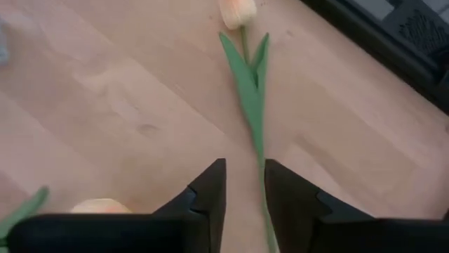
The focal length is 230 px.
Left of the end effector or right of it, where's the leaf at <29, 208>? Format: JSON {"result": "left"}
Along the line the hand is pointing, how far ahead of the fingertips does the bloom at <240, 15> lie? Report lengths in cm. Format: JSON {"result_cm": 12.9}
Estimate the vertical offset, in the gripper frame, from the end-effector axis to the bloom at <240, 15>. Report lengths in cm. Format: JSON Count down as positive. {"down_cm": -7.9}
